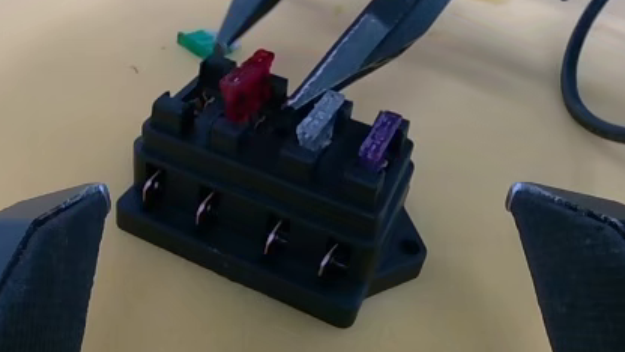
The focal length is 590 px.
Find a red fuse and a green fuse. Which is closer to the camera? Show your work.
Red fuse: pixel (245, 86), depth ≈ 14.3 cm
Green fuse: pixel (199, 41), depth ≈ 22.3 cm
Comparison: 14.3 < 22.3
Closer to the camera: red fuse
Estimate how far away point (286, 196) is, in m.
0.14
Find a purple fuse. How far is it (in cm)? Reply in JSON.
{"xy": [376, 146], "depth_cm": 13.1}
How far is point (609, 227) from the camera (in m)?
0.08
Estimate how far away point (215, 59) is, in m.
0.16
